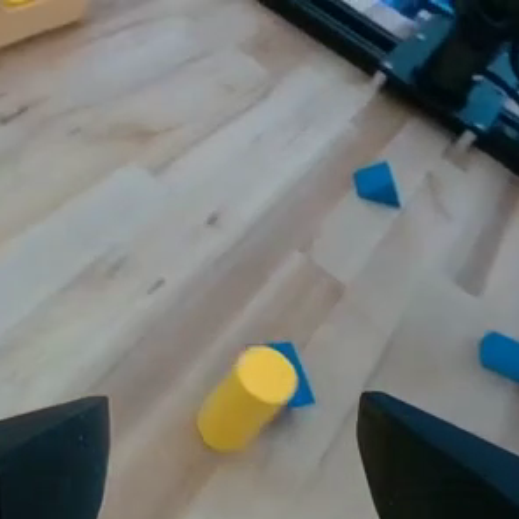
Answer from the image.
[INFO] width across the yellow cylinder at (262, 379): 1.1 in
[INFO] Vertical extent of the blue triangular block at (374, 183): 0.6 in
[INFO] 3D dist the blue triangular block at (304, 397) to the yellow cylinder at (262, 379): 2.6 in
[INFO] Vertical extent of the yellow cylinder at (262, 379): 2.4 in
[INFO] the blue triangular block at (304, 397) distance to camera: 12.4 in
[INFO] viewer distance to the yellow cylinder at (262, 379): 10.3 in
